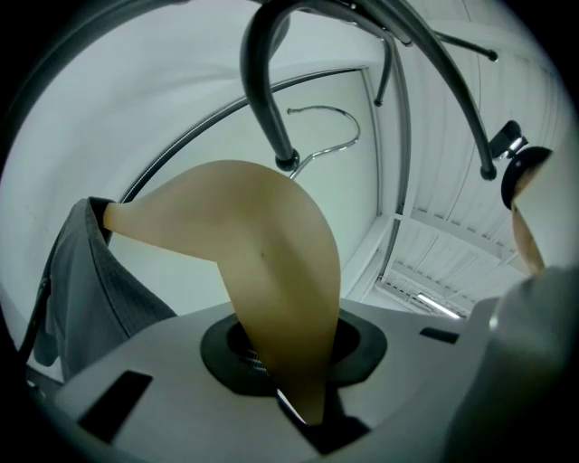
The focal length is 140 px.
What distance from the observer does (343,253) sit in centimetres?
125.2

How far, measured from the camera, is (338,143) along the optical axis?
0.657 metres

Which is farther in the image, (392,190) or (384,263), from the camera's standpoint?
(384,263)

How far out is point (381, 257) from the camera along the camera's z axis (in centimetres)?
214.7

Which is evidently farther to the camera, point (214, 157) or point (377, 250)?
point (377, 250)

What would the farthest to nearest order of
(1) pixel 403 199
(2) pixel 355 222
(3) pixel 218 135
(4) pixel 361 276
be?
(4) pixel 361 276 → (1) pixel 403 199 → (2) pixel 355 222 → (3) pixel 218 135

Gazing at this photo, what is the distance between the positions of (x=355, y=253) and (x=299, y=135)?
134.4 centimetres

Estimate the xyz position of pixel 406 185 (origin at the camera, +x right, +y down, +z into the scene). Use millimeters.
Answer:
(1265, -484, 1181)

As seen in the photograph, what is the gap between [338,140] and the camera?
650 millimetres

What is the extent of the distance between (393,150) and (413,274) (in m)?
2.644

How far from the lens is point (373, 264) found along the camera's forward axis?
213.4 cm

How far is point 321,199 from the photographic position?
741 mm

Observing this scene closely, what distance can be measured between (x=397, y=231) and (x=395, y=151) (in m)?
1.324

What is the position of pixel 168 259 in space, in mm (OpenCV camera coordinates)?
(-414, 102, 370)

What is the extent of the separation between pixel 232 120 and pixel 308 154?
0.348 metres

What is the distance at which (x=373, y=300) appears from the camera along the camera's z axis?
3398mm

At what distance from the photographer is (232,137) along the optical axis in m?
0.361
